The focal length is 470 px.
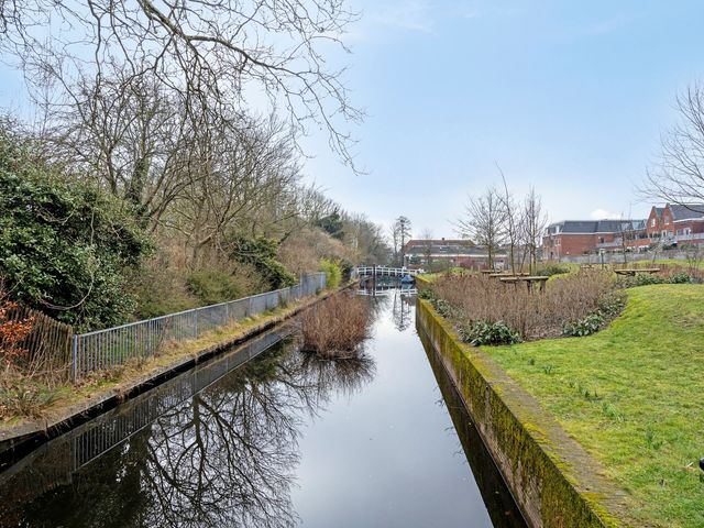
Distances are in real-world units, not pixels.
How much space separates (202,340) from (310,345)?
9.12ft

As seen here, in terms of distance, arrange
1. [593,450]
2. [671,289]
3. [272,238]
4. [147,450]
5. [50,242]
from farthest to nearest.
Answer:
[272,238], [671,289], [50,242], [147,450], [593,450]

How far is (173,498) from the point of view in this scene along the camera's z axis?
15.6ft

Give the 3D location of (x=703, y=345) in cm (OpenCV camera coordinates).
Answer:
(515, 120, 693)

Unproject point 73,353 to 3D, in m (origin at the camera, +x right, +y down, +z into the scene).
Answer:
(-4.23, 1.36, 7.17)

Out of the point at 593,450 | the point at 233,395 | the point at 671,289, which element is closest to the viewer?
the point at 593,450

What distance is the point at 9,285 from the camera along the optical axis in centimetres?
681

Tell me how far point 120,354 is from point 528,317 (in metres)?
7.81

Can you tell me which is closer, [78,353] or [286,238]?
[78,353]

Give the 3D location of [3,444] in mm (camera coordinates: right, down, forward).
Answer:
(-3973, 2065, 5398)

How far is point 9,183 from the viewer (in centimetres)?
715

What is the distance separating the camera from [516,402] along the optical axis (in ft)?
16.8

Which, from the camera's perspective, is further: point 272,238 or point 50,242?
point 272,238

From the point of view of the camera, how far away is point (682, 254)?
103ft

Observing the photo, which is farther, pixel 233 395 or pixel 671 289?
pixel 671 289

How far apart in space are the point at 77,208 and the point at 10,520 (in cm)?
504

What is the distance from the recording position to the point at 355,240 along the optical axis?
172ft

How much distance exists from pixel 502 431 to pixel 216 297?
10958mm

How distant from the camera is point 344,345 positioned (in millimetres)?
12242

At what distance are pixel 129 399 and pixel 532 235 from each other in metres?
13.5

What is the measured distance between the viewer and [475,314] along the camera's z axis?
386 inches

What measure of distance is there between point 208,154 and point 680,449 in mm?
4787

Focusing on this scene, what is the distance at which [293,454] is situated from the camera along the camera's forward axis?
620cm
